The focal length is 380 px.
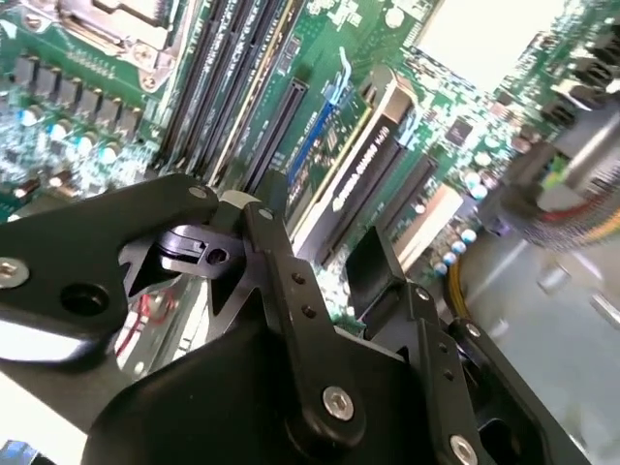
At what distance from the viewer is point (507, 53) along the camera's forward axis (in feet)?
0.595

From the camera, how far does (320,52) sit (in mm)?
185

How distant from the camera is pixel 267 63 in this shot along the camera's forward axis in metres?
0.187

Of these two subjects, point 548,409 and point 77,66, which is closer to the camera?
point 548,409

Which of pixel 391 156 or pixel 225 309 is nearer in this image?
pixel 225 309

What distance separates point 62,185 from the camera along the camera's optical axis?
21.6cm

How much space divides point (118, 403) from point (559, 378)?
17.1 cm

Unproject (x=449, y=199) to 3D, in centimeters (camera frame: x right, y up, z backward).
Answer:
(7.7, 1.8, -21.0)

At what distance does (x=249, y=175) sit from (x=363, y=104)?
0.301 feet

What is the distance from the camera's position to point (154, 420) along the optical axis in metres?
0.054

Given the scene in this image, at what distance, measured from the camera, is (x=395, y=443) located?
68mm

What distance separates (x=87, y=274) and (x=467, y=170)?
199mm

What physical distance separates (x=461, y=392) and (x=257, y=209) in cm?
7.1

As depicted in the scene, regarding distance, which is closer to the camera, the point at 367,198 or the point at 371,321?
the point at 371,321

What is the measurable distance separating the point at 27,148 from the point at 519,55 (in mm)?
260

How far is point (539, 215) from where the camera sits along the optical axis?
155 mm

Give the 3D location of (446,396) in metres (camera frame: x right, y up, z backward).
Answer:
(0.028, -0.033, -0.077)

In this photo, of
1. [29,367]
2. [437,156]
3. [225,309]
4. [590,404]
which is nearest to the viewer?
[29,367]

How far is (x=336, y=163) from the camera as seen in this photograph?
14.2 centimetres

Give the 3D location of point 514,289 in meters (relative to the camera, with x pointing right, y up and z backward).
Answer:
(0.107, -0.030, -0.198)

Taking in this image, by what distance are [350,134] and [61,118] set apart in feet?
0.523

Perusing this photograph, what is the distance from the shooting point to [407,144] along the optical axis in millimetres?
192

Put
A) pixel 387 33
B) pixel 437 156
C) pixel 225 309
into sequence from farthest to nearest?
pixel 437 156, pixel 387 33, pixel 225 309
